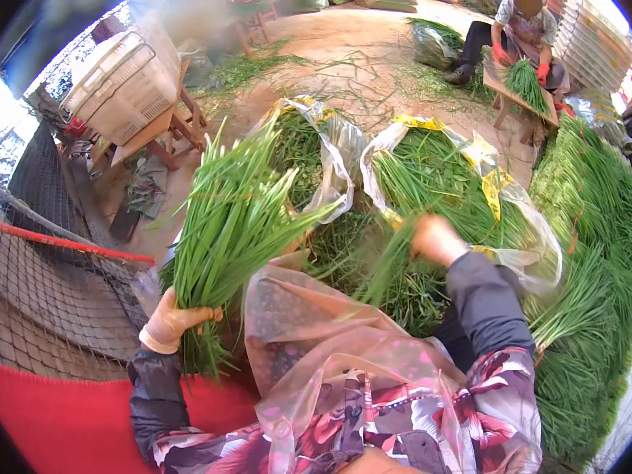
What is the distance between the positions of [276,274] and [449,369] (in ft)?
1.337

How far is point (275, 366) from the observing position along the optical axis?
456 millimetres

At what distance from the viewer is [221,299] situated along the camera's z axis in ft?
0.997

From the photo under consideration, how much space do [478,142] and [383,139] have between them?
30.4 centimetres

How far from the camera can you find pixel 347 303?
0.558m

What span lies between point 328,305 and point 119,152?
1171mm

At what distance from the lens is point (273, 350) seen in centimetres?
46.0

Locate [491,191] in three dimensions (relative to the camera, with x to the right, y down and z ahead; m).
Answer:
(0.478, -0.125, 0.526)

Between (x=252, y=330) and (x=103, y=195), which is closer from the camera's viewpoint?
(x=252, y=330)

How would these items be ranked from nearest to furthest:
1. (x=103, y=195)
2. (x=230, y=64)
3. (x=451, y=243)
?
1. (x=451, y=243)
2. (x=103, y=195)
3. (x=230, y=64)

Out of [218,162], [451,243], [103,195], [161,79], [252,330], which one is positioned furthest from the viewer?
[103,195]

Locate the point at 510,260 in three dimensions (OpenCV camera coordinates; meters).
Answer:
(0.467, 0.057, 0.445)

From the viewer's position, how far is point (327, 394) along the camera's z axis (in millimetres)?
246

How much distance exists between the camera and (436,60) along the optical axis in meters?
1.133

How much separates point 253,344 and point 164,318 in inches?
9.85

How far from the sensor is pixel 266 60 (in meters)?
1.508

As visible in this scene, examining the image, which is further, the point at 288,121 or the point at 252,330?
the point at 288,121

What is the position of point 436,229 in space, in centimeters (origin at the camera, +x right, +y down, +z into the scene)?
(20.8, -1.2, 38.2)

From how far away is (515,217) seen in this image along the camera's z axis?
521 mm

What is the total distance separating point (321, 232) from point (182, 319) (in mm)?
689

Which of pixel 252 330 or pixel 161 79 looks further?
pixel 161 79

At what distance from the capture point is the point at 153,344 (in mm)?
243

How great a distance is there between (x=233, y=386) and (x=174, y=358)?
16.65 inches
